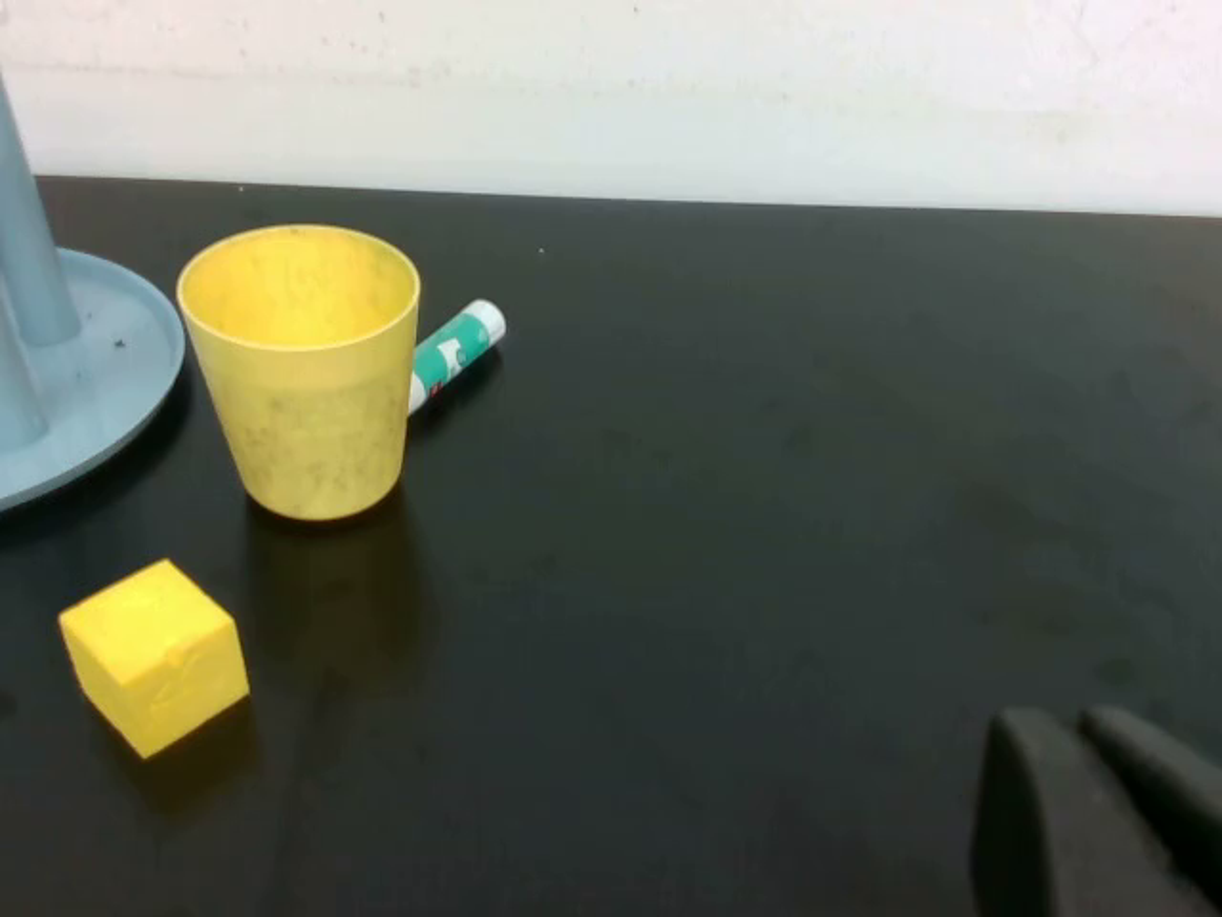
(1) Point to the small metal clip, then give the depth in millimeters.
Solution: I'd need a view that shows the small metal clip, and this one doesn't.
(2) Give a pixel on the cup, and its distance along the optical axis in millimeters.
Solution: (302,369), 355 mm
(3) Is there a small green-and-white tube in this image? Return a boolean.
Solution: True
(4) Where in the image can you see a yellow cube?
Solution: (155,656)
